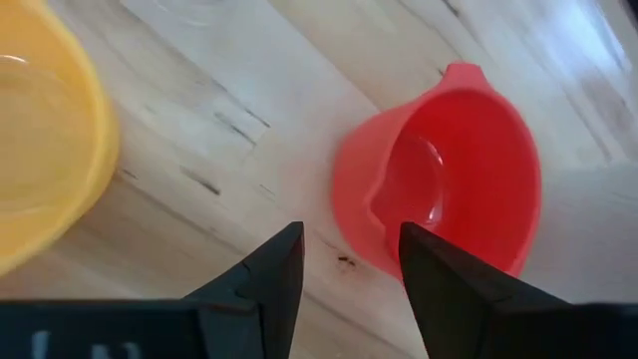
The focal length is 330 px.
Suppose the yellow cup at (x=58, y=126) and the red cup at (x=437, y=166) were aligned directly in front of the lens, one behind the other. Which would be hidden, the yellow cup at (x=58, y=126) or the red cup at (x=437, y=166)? the red cup
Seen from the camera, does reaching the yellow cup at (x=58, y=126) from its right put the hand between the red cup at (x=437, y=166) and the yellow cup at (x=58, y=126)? yes
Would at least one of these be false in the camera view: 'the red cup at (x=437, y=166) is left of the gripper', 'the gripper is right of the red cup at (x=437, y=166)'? yes
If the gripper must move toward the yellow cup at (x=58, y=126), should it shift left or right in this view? left
